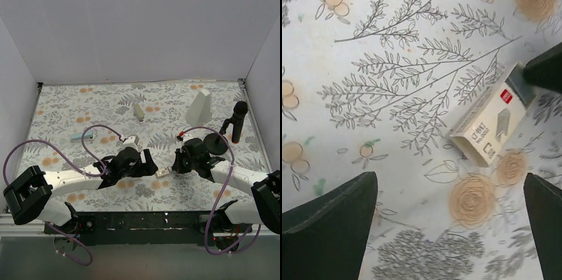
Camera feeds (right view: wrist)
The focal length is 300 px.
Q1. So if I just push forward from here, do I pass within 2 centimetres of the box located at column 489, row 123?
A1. no

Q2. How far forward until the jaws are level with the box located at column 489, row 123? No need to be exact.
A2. 6 centimetres

